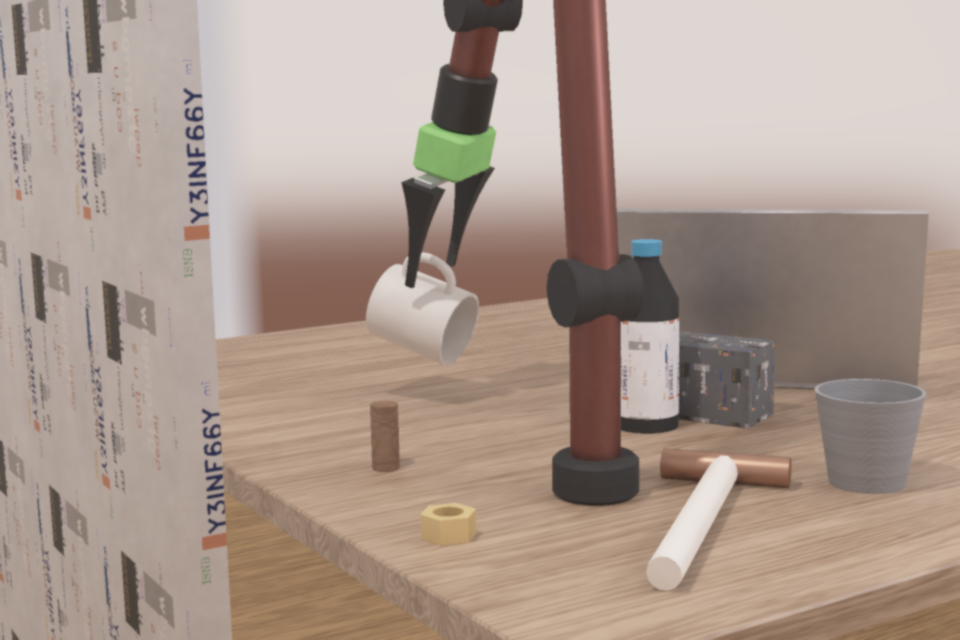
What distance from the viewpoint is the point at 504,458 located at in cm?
129.4

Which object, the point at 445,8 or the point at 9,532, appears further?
the point at 445,8

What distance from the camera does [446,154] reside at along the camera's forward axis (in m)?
1.389

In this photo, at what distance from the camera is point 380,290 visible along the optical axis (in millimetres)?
1483

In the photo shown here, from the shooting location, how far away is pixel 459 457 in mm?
1301

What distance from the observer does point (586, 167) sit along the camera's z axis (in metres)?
1.120

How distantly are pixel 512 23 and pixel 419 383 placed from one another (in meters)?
0.455

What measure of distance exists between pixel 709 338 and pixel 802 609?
541 millimetres

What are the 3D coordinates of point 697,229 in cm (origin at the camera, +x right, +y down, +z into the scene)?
(23.3, -9.7, 148.1)

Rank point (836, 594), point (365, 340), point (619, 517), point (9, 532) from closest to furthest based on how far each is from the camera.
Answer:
point (836, 594)
point (9, 532)
point (619, 517)
point (365, 340)

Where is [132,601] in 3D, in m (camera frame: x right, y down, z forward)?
(-0.193, 0.156, 0.767)

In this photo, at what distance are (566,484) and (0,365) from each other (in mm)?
458

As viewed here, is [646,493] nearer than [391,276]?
Yes

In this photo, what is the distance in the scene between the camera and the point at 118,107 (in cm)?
69.0

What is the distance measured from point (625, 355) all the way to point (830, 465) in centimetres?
25.5

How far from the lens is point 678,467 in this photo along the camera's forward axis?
120.4 centimetres

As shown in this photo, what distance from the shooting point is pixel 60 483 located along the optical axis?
87.7 centimetres

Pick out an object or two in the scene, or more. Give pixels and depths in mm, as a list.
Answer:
- bottle [651,350]: 1355 mm
- laptop [798,284]: 1486 mm
